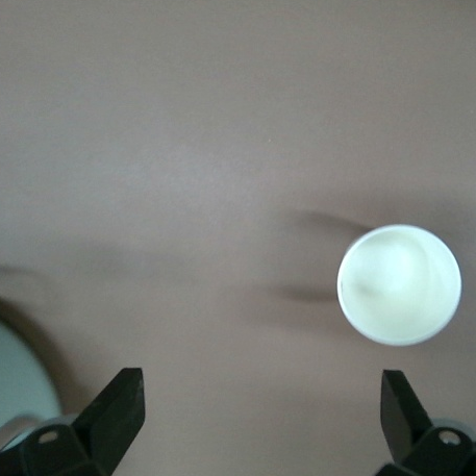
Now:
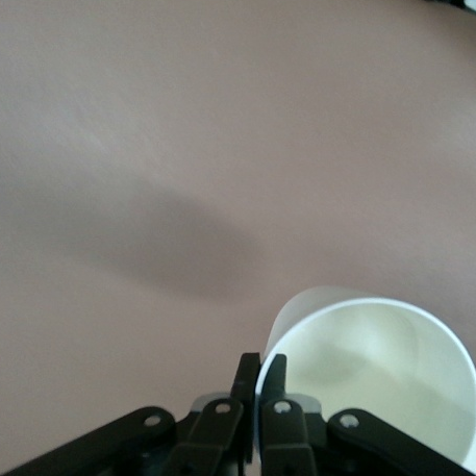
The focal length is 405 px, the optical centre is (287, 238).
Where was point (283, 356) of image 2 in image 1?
moved
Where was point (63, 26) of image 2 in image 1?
[352, 149]
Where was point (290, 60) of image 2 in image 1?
out of view
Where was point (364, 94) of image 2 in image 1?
out of view
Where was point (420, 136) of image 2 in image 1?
out of view
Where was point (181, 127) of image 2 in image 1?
[472, 207]
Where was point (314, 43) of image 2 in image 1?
out of view
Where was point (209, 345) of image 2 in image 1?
out of view
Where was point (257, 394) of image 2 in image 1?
on the gripper
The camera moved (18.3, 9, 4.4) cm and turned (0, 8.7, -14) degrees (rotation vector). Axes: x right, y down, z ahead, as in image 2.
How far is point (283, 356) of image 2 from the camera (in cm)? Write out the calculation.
In image 1: it moved, so can't triangulate
Depth by eye ≈ 16.0 cm
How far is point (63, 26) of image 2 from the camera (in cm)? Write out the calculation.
In image 1: (352, 149)
Lens distortion: small
With the camera's turn undone = (352, 149) rotated by (0, -8.7, 14) degrees = (310, 161)
Parallax in x = 310 - 63 = 247 px
Pixels from centre = 310 - 287 = 23 px
Depth = (focal length × move right - pixels from centre × move ahead) / parallax = (405 × 18.3 - 23 × 4.4) / 247 = (7411.5 - 101.2) / 247 = 7310.3 / 247 = 29.6 cm
